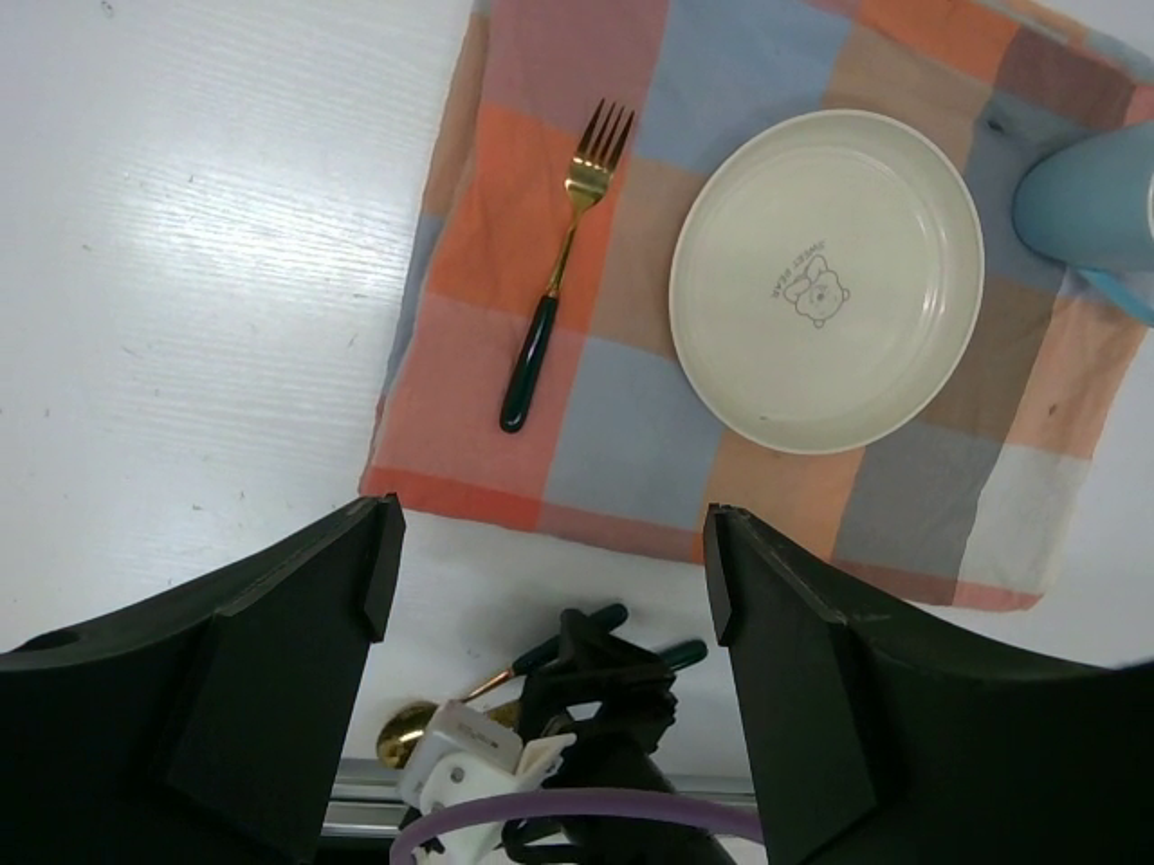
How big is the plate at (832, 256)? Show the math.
Real span ≈ 19.8 cm
Edge pixels: (771, 447), (881, 116)
Span in pixels = √((881 - 771)² + (447 - 116)²) = 349 px
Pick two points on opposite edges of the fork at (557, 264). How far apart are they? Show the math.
Real span ≈ 18.7 cm
Edge pixels: (500, 423), (615, 105)
Span in pixels = √((615 - 500)² + (423 - 105)²) = 338 px
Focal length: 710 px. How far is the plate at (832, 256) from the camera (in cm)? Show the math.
Depth = focal length · real span / span in pixels = 710 · 19.8 / 349 = 40.3 cm
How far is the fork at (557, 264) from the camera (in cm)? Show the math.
Depth = focal length · real span / span in pixels = 710 · 18.7 / 338 = 39.3 cm
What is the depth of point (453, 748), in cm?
29.7
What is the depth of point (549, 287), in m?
0.404
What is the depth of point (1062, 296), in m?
0.461
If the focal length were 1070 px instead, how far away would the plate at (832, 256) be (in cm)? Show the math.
Depth = focal length · real span / span in pixels = 1070 · 19.8 / 349 = 60.7 cm
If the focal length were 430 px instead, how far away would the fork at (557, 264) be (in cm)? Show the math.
Depth = focal length · real span / span in pixels = 430 · 18.7 / 338 = 23.8 cm
